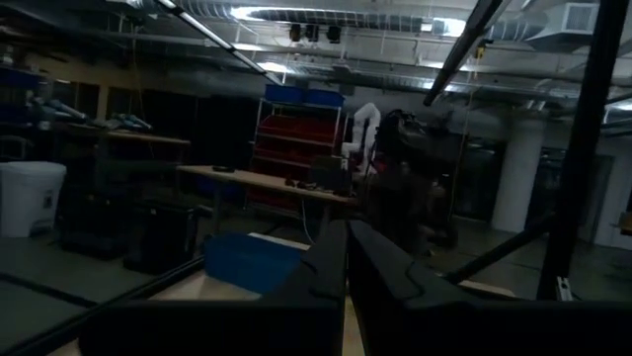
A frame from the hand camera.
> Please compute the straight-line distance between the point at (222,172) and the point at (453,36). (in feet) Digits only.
9.4
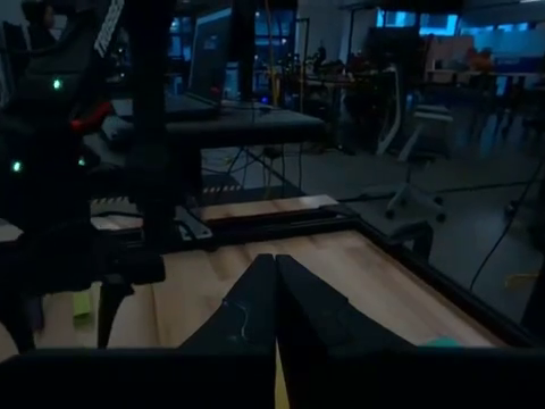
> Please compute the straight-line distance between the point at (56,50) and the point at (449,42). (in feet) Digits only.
16.8
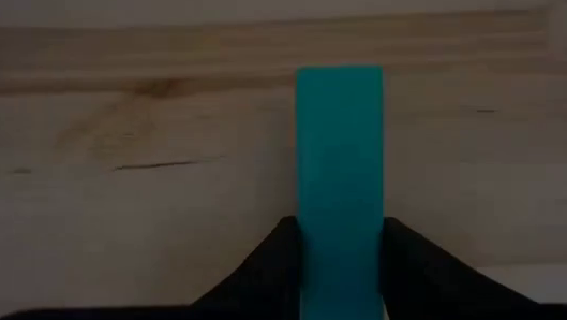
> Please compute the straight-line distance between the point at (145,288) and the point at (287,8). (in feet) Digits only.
0.4
